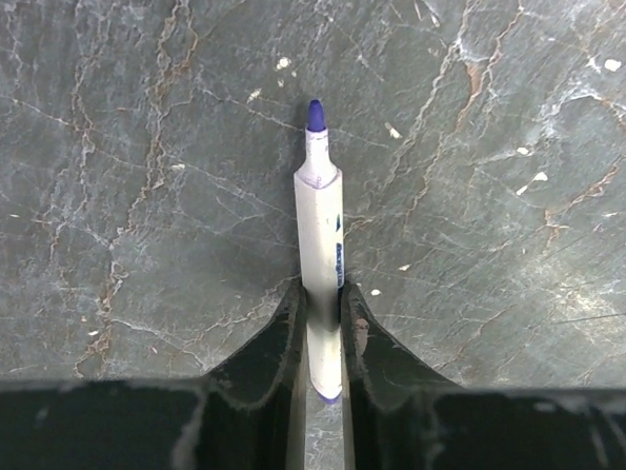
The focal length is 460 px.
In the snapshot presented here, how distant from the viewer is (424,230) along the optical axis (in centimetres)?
13.4

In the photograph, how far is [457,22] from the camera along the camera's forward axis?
0.330ft

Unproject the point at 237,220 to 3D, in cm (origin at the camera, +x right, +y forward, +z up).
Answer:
(-2.2, 13.5, 0.4)

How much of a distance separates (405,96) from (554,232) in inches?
2.49

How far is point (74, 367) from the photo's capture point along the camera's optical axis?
7.03 inches

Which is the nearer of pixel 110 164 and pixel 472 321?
pixel 110 164

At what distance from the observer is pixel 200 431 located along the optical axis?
3.2 cm

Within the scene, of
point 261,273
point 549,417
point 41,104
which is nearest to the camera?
point 549,417

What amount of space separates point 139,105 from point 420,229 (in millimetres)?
83

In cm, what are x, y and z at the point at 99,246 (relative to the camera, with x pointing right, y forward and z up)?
(-6.6, 14.3, -0.3)

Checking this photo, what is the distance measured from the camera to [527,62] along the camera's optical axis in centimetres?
10.5

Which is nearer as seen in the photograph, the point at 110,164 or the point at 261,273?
the point at 110,164

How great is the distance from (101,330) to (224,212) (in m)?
0.072

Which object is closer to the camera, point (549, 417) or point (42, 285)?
point (549, 417)

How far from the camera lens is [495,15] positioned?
99mm

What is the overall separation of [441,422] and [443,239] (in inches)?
4.30

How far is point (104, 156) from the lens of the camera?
0.409 feet

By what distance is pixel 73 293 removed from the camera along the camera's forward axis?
15.5 cm

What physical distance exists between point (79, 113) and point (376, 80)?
0.248 feet

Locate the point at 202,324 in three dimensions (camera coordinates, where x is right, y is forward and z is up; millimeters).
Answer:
(-39, 161, -31)

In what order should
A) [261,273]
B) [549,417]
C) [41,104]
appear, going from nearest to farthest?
[549,417]
[41,104]
[261,273]

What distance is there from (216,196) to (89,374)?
0.101m

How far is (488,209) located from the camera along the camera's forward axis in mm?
129
